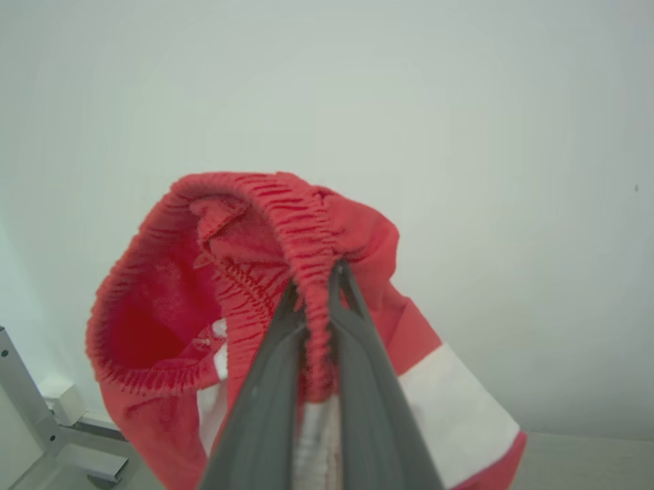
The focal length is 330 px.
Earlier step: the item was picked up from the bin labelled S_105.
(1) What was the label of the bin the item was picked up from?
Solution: S_105
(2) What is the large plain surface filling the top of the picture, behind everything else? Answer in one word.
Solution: Wall
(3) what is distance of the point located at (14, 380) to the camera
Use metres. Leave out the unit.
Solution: 0.568
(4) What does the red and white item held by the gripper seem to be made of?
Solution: It seems to be made of soft fabric.
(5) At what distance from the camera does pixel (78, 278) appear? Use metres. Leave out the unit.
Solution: 0.601
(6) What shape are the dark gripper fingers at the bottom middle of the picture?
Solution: They are long and narrow, tapering towards their tips.
